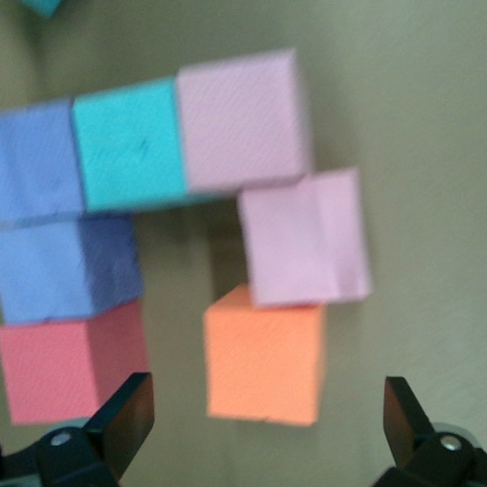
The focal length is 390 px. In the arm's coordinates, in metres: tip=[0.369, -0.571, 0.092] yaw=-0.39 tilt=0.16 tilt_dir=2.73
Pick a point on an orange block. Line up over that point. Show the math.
Orange block: pixel (266, 350)
Going straight down, the gripper lands at: (284, 366)
Gap right in the image: about -0.009 m
Gap up in the image: about 0.008 m
Image right, in the arm's axes = (cos(yaw), sin(yaw)) = (cos(-0.39), sin(-0.39)) = (0.925, -0.380)
Image up, in the arm's axes = (-sin(yaw), cos(yaw)) = (0.380, 0.925)
Move = gap right * image right + gap up * image up = -0.009 * (0.925, -0.380) + 0.008 * (0.380, 0.925) = (-0.005, 0.011) m
New position = tip + move = (0.369, -0.571) + (-0.005, 0.011) = (0.364, -0.560) m
Distance to move = sqrt((-0.005)^2 + 0.011^2) = 0.012 m
Lined up before moving (within 0.02 m)? 0.012 < 0.02, so yes
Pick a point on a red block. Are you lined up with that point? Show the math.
Red block: pixel (69, 370)
Going straight down, the gripper lands at: (284, 366)
Gap right in the image: about -0.128 m
Gap up in the image: about -0.013 m
Image right, in the arm's axes = (cos(yaw), sin(yaw)) = (cos(-0.39), sin(-0.39)) = (0.925, -0.380)
Image up, in the arm's axes = (-sin(yaw), cos(yaw)) = (0.380, 0.925)
Move = gap right * image right + gap up * image up = -0.128 * (0.925, -0.380) + (-0.013) * (0.380, 0.925) = (-0.123, 0.037) m
New position = tip + move = (0.369, -0.571) + (-0.123, 0.037) = (0.246, -0.534) m
Distance to move = sqrt((-0.123)^2 + 0.037^2) = 0.128 m
Lined up (within 0.02 m)? 0.128 >= 0.02, so no
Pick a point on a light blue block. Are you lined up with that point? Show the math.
Light blue block: pixel (129, 142)
Going straight down, the gripper lands at: (284, 366)
Gap right in the image: about -0.082 m
Gap up in the image: about 0.115 m
Image right, in the arm's axes = (cos(yaw), sin(yaw)) = (cos(-0.39), sin(-0.39)) = (0.925, -0.380)
Image up, in the arm's axes = (-sin(yaw), cos(yaw)) = (0.380, 0.925)
Move = gap right * image right + gap up * image up = -0.082 * (0.925, -0.380) + 0.115 * (0.380, 0.925) = (-0.032, 0.138) m
New position = tip + move = (0.369, -0.571) + (-0.032, 0.138) = (0.337, -0.433) m
Distance to move = sqrt((-0.032)^2 + 0.138^2) = 0.142 m
Lined up (within 0.02 m)? 0.142 >= 0.02, so no
